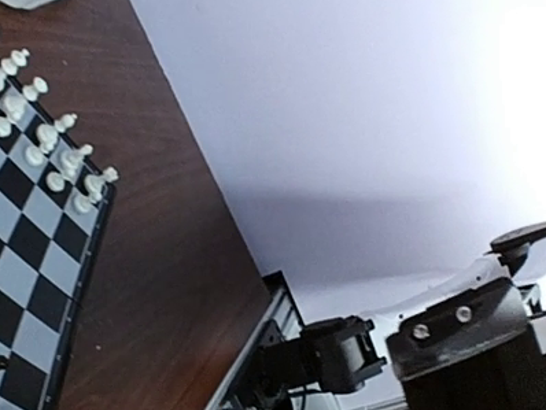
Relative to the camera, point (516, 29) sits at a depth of 610 millimeters.
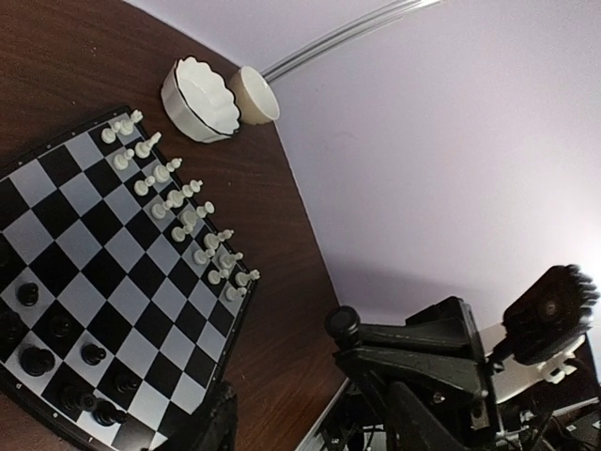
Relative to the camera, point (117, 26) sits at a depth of 325 millimeters.
